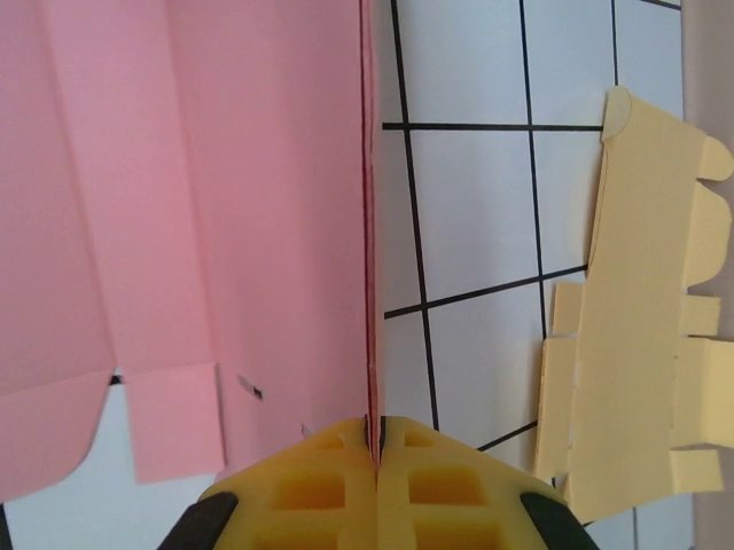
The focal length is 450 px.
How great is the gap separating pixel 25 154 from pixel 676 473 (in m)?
0.511

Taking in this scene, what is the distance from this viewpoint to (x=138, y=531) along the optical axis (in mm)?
188

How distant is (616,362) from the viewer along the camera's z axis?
354 millimetres

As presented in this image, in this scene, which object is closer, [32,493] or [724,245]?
[32,493]

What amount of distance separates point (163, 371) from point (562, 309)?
0.842ft

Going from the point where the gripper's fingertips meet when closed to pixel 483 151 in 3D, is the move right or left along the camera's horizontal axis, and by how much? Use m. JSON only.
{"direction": "right", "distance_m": 0.069}

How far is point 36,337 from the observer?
6.55 inches

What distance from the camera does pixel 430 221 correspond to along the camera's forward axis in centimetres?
25.7

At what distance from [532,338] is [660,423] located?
186 mm

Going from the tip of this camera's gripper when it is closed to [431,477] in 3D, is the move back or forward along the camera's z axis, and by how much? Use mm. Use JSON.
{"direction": "back", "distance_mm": 23}

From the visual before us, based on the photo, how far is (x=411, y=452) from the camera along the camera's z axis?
0.075 m

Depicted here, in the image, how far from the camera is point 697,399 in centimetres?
41.3

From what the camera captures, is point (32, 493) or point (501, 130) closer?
point (32, 493)

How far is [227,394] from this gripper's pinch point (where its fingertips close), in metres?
0.125

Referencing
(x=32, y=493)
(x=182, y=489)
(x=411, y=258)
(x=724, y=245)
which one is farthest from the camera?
(x=724, y=245)

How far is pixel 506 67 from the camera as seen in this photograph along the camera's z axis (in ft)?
0.922

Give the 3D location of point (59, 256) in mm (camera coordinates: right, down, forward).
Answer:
(-116, -9, 169)

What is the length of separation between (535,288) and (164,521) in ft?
0.818

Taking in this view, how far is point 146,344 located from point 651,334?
38.3cm

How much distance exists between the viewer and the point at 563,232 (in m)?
0.316

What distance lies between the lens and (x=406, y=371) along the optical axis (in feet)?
0.833

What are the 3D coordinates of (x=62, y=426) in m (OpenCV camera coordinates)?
(-0.117, 0.056, 0.172)

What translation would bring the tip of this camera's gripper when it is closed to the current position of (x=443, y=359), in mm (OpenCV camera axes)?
(43, 12, 174)

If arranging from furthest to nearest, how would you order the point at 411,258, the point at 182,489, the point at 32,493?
the point at 411,258
the point at 182,489
the point at 32,493

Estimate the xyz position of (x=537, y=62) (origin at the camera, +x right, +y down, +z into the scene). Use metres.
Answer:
(0.112, -0.142, 0.294)

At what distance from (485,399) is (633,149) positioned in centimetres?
22.3
